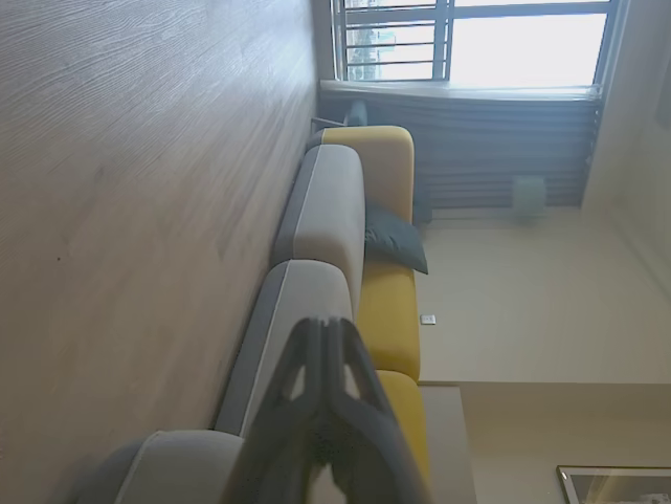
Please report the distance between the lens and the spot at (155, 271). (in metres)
Around 1.10 metres.
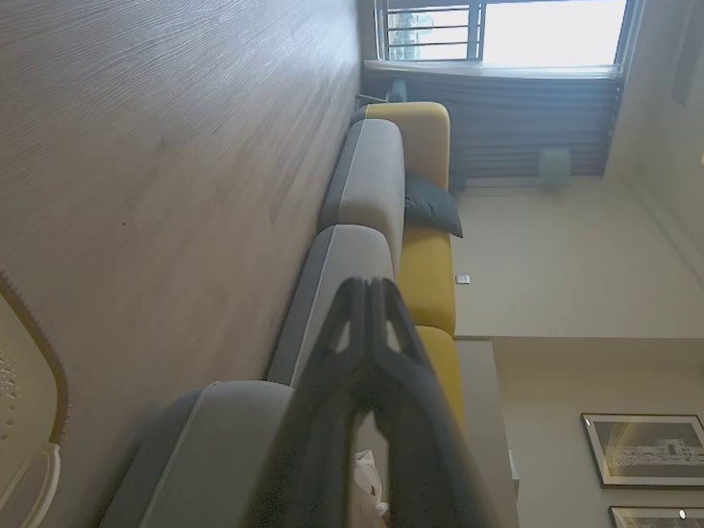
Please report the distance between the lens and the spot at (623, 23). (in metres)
Around 3.75 metres.
